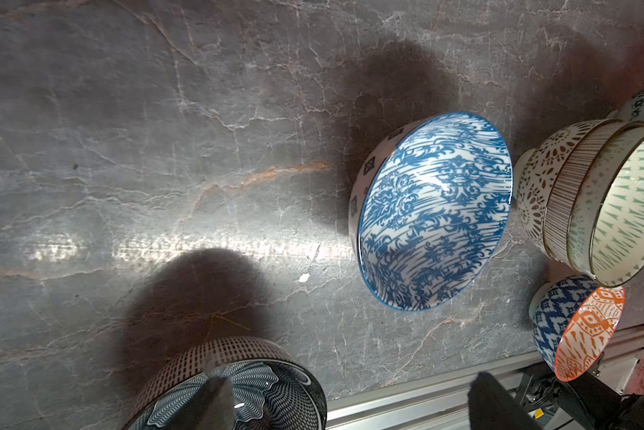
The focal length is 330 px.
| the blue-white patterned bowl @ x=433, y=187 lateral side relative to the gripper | right |
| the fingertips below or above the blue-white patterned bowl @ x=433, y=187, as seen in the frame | below |
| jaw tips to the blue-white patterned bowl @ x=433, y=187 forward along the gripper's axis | 16.1 cm |
